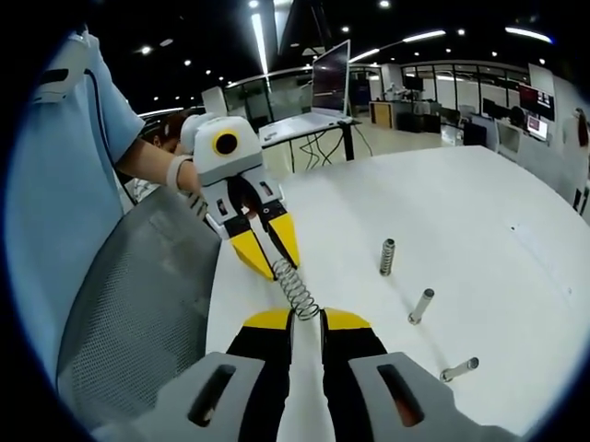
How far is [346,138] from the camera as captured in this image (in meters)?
0.70

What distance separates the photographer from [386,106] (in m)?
3.77

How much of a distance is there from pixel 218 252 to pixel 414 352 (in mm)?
370

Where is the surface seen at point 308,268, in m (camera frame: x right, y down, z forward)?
(0.008, 0.064, 0.285)

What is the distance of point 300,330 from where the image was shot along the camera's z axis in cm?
20.8

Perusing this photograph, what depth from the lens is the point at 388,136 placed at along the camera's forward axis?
354.2 centimetres

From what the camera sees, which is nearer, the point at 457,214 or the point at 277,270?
the point at 277,270

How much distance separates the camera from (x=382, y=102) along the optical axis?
12.576 feet

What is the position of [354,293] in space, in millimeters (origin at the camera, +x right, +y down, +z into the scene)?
(66, 88, 235)

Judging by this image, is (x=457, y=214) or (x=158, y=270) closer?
(x=158, y=270)

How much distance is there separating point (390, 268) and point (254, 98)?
628.5cm

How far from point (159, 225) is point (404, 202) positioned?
476 millimetres

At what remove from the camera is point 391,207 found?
1.201 ft

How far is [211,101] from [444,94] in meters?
6.79

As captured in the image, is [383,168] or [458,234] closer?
[458,234]

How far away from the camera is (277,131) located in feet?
1.83

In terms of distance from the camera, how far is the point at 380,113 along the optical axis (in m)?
4.07
